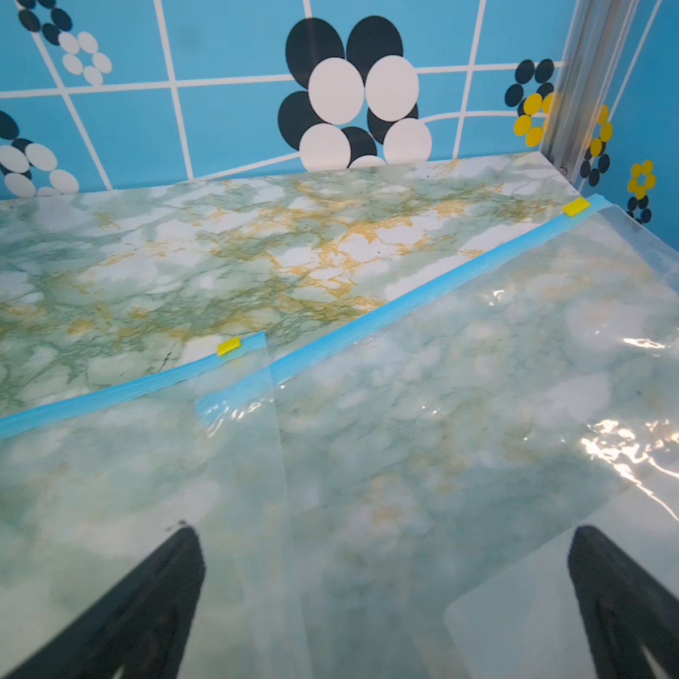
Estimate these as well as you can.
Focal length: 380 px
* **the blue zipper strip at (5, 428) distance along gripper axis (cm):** 9.3
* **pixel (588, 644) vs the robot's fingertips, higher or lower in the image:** lower
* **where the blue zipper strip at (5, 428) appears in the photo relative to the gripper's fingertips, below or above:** above
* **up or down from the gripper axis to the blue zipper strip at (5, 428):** down
